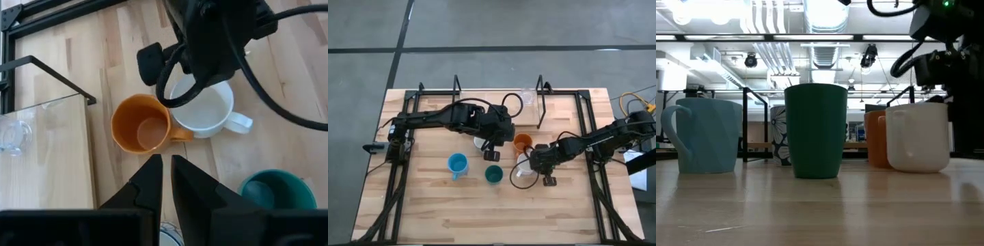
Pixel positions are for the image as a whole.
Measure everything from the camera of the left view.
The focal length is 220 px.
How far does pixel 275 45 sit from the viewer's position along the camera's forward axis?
40.2cm

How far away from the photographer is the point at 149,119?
0.398 metres

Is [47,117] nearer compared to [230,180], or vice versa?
[230,180]

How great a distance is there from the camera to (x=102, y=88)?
44.4 cm

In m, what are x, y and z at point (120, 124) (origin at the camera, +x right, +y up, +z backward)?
(-0.067, -0.003, -0.332)

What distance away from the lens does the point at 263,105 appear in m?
0.382

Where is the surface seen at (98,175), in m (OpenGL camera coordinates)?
(-0.122, -0.097, -0.402)

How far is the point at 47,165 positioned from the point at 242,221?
406 mm

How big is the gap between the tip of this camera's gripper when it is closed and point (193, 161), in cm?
27.9

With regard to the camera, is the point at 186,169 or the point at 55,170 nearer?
the point at 186,169

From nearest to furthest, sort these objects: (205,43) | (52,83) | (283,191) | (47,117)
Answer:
(205,43) < (283,191) < (47,117) < (52,83)

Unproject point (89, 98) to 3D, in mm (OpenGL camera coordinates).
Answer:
(-144, 47, -415)

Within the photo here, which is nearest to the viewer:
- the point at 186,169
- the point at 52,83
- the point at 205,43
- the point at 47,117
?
the point at 186,169

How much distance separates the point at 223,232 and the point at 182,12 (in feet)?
0.542

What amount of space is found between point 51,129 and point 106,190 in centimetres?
15.1

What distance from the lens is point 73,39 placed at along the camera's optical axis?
0.486 m

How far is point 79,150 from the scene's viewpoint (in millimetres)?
374

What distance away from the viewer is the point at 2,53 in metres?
0.497

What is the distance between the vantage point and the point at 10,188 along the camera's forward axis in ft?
1.244

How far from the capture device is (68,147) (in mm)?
378

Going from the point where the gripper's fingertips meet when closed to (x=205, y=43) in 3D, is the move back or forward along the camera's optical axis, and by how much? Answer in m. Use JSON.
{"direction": "forward", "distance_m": 0.081}

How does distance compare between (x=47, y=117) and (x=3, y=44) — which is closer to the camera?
(x=47, y=117)

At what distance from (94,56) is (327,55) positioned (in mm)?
426

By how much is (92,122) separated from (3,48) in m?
0.311

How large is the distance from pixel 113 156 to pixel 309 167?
319 mm

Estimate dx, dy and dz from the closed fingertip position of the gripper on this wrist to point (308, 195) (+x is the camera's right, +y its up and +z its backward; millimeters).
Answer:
(158, -60, -146)

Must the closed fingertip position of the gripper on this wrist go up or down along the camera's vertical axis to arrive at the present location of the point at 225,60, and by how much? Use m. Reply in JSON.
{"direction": "up", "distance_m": 0.080}
